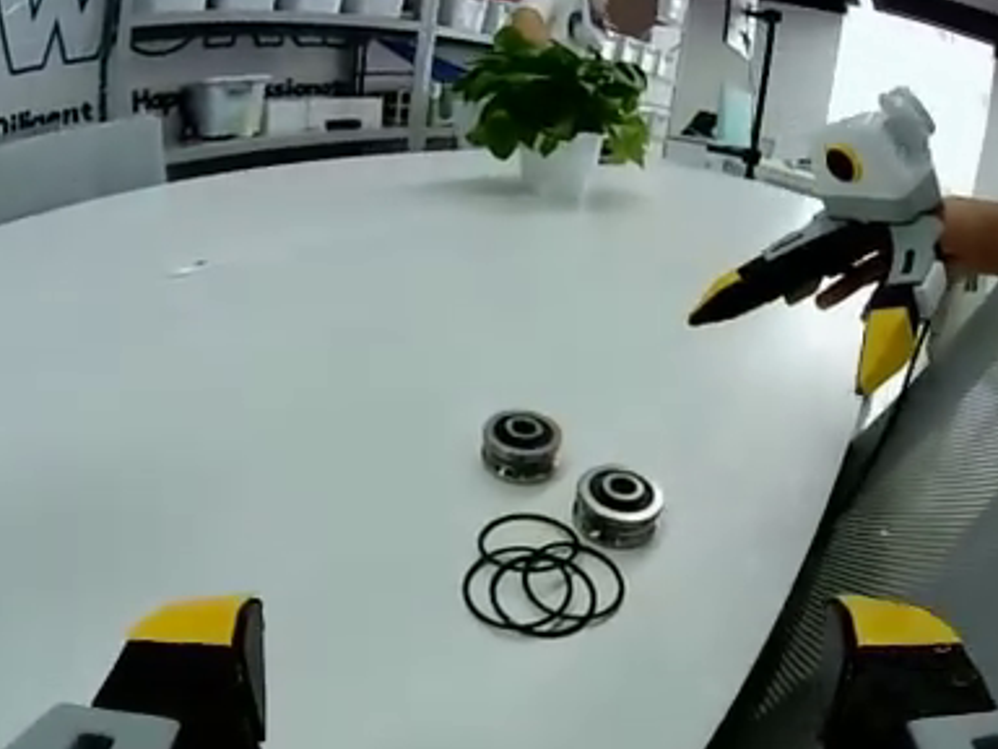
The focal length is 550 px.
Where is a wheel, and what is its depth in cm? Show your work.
Location: (521, 446)
Opposite edges: (482, 447), (560, 447)
Apparent size = 560 - 482 = 78 px
True size ≈ 4.0 cm
Depth = focal length · true size / apparent size = 550 · 4.0 / 78 = 28.2 cm
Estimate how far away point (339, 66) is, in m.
2.55
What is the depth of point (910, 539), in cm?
21.7
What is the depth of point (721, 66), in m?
5.08
